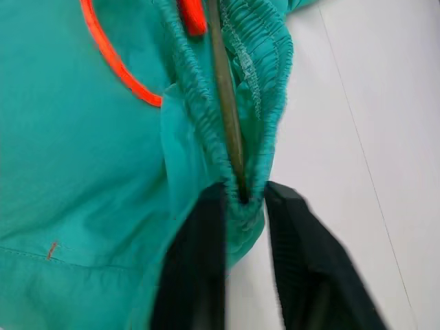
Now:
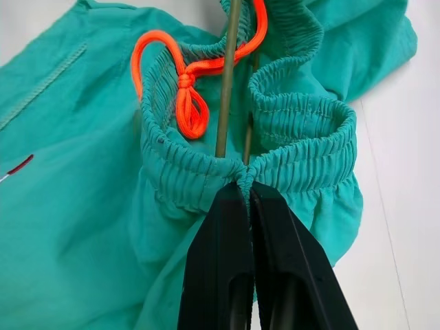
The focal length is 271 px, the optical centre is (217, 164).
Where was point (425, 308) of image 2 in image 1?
[388, 192]
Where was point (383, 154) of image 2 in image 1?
[335, 48]
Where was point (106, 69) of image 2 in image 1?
out of view
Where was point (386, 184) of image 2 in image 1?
[341, 77]
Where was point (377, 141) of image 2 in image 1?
[327, 35]
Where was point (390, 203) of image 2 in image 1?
[346, 96]
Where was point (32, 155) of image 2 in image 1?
out of view
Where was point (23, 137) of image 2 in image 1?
out of view
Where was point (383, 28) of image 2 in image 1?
out of view
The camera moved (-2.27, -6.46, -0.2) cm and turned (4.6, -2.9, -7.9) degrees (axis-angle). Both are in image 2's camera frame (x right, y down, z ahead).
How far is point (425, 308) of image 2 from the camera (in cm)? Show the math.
In image 1: (388, 192)
Lens distortion: small
Without the rotation = (388, 192) rotated by (-4.6, 2.9, 7.9) degrees = (403, 241)
Shift in y = 241 - 308 = -67 px
Pixels from centre = 241 - 164 = 77 px
Depth = (focal length · move down - pixels from centre · move ahead) / shift = (271 · (-6.46) - 77 · (-0.2)) / (-67) = (-1750.66 - (-15.4)) / (-67) = -1735.26 / (-67) = 25.9 cm
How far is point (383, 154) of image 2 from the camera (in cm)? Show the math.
In image 1: (335, 48)
Lens distortion: small
Without the rotation = (335, 48) rotated by (-4.6, 2.9, 7.9) degrees = (361, 88)
Shift in y = 88 - 154 = -66 px
Pixels from centre = 88 - 164 = -76 px
Depth = (focal length · move down - pixels from centre · move ahead) / shift = (271 · (-6.46) - (-76) · (-0.2)) / (-66) = (-1750.66 - 15.2) / (-66) = -1765.86 / (-66) = 26.8 cm
